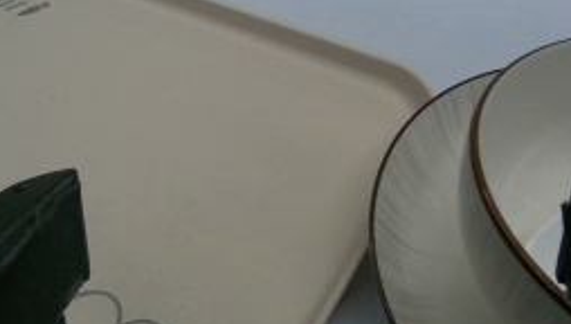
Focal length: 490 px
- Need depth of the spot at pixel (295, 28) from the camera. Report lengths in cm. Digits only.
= 26.4
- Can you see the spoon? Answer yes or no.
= No.
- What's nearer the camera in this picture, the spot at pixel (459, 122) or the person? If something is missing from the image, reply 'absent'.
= absent
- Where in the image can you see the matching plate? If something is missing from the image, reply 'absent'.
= (414, 250)
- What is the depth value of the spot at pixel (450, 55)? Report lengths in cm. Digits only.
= 26.7
